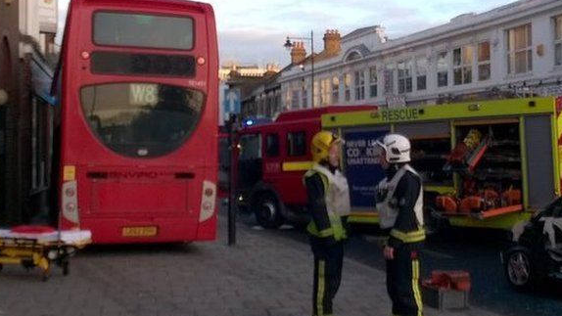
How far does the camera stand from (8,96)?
15937 mm

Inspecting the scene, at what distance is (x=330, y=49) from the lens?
164 feet

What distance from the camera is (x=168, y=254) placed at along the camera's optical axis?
13.4 metres

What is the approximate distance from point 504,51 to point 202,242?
62.1ft

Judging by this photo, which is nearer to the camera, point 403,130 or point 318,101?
point 403,130

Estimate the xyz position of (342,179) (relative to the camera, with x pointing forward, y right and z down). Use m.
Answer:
(7.23, 0.53, 0.18)

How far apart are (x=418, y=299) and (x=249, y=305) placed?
247cm

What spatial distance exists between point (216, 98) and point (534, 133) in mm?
5215

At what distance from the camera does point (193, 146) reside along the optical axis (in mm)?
12885

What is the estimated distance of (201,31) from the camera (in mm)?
12949

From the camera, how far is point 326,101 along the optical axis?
46.0 metres

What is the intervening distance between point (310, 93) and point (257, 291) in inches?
1490

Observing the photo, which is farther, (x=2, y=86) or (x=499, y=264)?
(x=2, y=86)

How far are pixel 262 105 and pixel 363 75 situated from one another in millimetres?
17772

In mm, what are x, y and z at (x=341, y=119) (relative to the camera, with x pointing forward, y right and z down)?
(17828, 1282, -813)

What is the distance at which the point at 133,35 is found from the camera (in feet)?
41.5

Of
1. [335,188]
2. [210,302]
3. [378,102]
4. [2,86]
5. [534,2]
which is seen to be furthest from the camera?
[378,102]

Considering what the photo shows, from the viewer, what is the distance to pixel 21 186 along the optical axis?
18.0m

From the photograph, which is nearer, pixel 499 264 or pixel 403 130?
pixel 499 264

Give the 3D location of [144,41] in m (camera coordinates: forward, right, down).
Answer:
(12.68, -2.07, -1.76)

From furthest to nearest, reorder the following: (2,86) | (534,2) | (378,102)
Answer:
(378,102), (534,2), (2,86)

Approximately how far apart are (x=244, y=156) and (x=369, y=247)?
626 centimetres

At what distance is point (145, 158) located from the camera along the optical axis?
12571 millimetres
